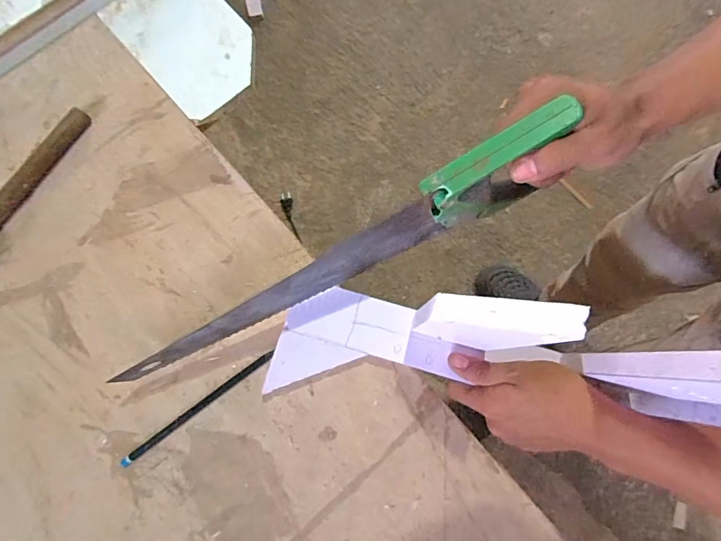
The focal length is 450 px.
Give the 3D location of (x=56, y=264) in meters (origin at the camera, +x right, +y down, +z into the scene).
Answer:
(-0.299, -0.006, 0.444)

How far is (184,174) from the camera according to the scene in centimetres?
46.4

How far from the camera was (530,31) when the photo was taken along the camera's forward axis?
4.345ft

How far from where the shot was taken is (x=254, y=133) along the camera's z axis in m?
1.271

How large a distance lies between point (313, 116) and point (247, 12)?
1.222 feet

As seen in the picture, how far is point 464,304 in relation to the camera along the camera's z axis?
0.958 ft

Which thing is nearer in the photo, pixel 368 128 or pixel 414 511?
pixel 414 511

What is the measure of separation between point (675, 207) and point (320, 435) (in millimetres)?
526

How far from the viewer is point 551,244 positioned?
1202 mm

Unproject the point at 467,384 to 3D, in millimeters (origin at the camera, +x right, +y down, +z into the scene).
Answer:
(97, 103, 404)

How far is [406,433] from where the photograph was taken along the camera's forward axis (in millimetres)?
412

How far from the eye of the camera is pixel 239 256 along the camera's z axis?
0.448 metres

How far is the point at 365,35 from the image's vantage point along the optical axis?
1.337 meters

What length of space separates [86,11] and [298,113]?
824mm

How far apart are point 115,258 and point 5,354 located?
0.131 meters

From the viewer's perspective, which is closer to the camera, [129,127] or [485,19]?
[129,127]

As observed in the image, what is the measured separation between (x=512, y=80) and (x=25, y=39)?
1.185m

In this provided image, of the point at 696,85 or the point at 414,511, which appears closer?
the point at 696,85

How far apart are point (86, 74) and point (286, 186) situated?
760mm

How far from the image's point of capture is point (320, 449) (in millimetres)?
409

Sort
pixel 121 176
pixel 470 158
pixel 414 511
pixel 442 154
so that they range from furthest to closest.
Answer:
pixel 442 154 > pixel 121 176 > pixel 414 511 > pixel 470 158

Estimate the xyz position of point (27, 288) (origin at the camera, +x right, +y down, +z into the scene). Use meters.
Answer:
(-0.323, 0.018, 0.438)

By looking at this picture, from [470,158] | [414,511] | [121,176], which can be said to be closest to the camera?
[470,158]
